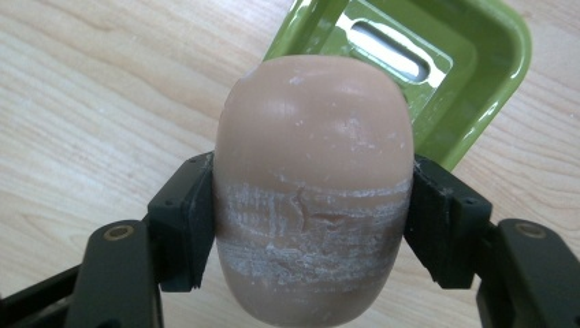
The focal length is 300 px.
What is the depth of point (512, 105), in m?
0.153
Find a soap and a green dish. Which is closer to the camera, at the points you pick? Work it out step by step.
Soap: at (312, 160), depth ≈ 7.0 cm
Green dish: at (450, 45), depth ≈ 13.0 cm
Comparison: 7.0 < 13.0
Closer to the camera: soap
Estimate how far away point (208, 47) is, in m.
0.149
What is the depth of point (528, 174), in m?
0.161
